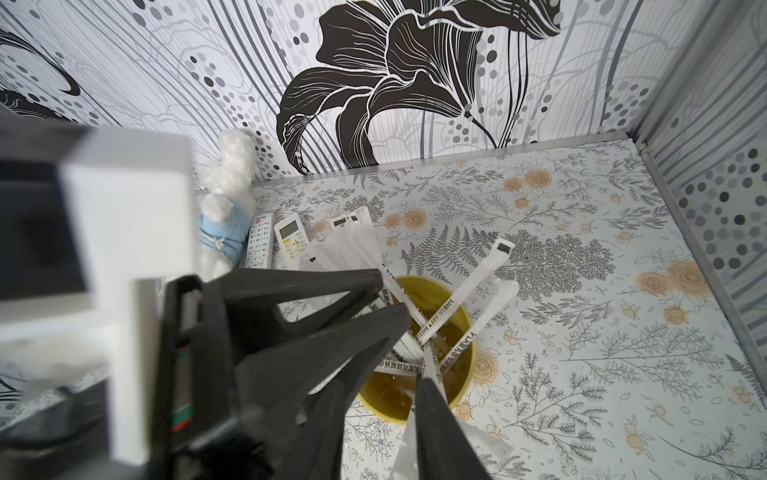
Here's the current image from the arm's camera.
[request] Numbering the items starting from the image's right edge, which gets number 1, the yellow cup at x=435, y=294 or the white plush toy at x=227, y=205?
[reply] The yellow cup.
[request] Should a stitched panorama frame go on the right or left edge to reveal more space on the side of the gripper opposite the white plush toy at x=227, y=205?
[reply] Right.
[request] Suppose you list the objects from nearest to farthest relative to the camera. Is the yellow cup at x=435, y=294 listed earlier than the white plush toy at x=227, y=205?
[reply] Yes.
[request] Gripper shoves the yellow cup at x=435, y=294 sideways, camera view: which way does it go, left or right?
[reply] Right.
